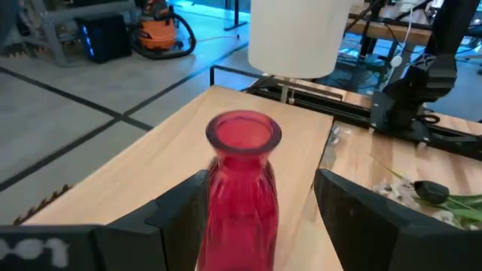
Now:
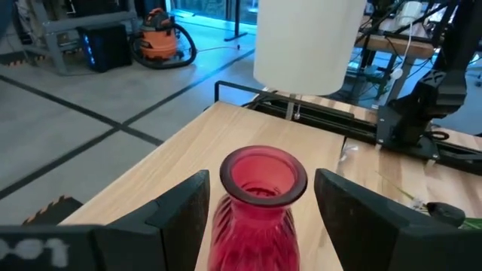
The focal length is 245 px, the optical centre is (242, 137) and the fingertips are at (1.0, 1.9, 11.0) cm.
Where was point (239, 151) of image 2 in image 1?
[223, 115]
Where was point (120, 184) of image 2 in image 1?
[113, 166]
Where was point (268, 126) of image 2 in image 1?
[261, 108]
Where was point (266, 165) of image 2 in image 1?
[247, 128]
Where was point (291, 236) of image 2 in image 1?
[271, 192]
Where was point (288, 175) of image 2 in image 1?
[266, 133]
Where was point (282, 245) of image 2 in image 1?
[262, 199]
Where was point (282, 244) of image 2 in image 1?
[263, 198]
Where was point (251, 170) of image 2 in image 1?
[234, 132]
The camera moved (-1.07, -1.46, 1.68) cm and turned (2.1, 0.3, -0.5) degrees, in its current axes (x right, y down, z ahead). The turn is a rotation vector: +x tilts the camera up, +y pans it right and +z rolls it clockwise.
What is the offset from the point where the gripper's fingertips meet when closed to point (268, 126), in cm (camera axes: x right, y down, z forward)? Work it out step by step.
In image 1: (261, 108)
Lens distortion: small
With the camera's turn undone = (261, 108) rotated by (-2.1, -0.3, 0.5) degrees = (260, 117)
Shift in y = 117 - 126 = -9 px, too small to triangulate
Depth by eye ≈ 33.5 cm
Right of the camera = (x - centre x) · depth / focal length = (268 - 242) · 33.5 / 245 = 3.6 cm
Down from the camera = (y - centre y) · depth / focal length = (126 - 137) · 33.5 / 245 = -1.5 cm
Offset = (right, down, depth) - fingertips = (3.6, -1.5, 33.5) - (1.0, 1.9, 11.0) = (2.6, -3.4, 22.5) cm
Would closing now pinch that exact spot? no
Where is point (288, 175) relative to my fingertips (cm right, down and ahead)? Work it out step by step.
In image 1: (266, 133)
Lens distortion: small
With the camera's turn undone = (266, 133) rotated by (-2.1, -0.3, 0.5) degrees = (265, 142)
Shift in y = 142 - 175 = -33 px
Pixels from centre = 142 - 137 = 5 px
Depth = (focal length · move down - pixels from centre · move ahead) / shift = (245 · (-1.46) - 5 · 1.68) / (-33) = (-357.7 - 8.4) / (-33) = -366.1 / (-33) = 11.1 cm
Right of the camera = (x - centre x) · depth / focal length = (288 - 242) · 11.1 / 245 = 2.1 cm
Down from the camera = (y - centre y) · depth / focal length = (175 - 137) · 11.1 / 245 = 1.7 cm
Offset = (right, down, depth) - fingertips = (2.1, 1.7, 11.1) - (1.0, 1.9, 11.0) = (1.1, -0.2, 0.1) cm
Would closing now pinch that exact spot? yes
